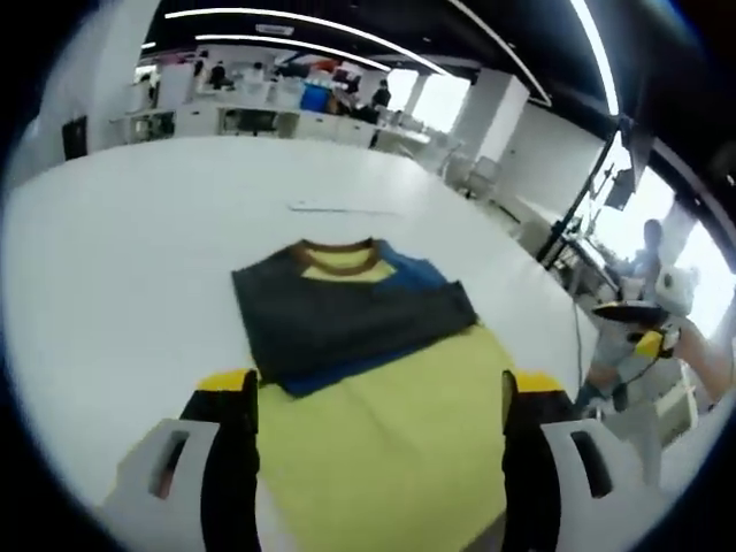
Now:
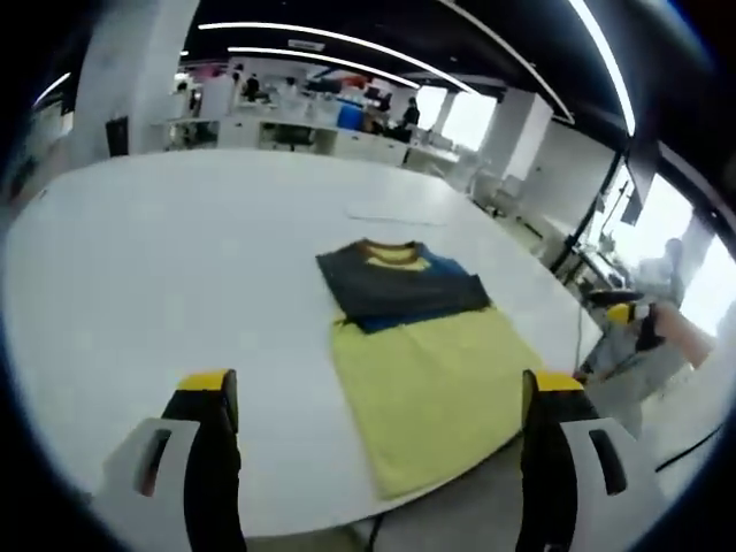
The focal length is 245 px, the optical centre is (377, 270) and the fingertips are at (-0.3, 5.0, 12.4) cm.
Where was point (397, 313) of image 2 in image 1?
[342, 358]
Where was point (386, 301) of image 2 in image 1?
[326, 340]
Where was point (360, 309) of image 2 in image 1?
[283, 360]
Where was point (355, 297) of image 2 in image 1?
[279, 337]
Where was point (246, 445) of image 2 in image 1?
out of view
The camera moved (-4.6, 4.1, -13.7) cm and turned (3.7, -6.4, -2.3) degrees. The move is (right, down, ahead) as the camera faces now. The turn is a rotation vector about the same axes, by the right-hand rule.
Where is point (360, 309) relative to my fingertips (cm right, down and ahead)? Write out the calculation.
In image 1: (283, 360)
Lens distortion: too large to triangulate
Estimated depth ≈ 35.3 cm
Right of the camera = (x − centre x) × depth ÷ focal length = (360 − 377) × 35.3 ÷ 245 = -2.4 cm
Down from the camera = (y − centre y) × depth ÷ focal length = (309 − 270) × 35.3 ÷ 245 = 5.6 cm
Offset = (right, down, depth) − fingertips = (-2.4, 5.6, 35.3) − (-0.3, 5.0, 12.4) = (-2.1, 0.6, 22.9) cm
Would the fingertips close on that exact spot? no
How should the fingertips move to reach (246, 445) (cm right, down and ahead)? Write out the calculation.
In image 1: out of view, so can't triangulate
Estimated depth ≈ 16.8 cm
Right of the camera ≈ -12.9 cm
Down from the camera ≈ 17.3 cm
Offset = (right, down, depth) − fingertips = (-12.9, 17.3, 16.8) − (-0.3, 5.0, 12.4) = (-12.6, 12.3, 4.4) cm
Would the fingertips close on that exact spot? no
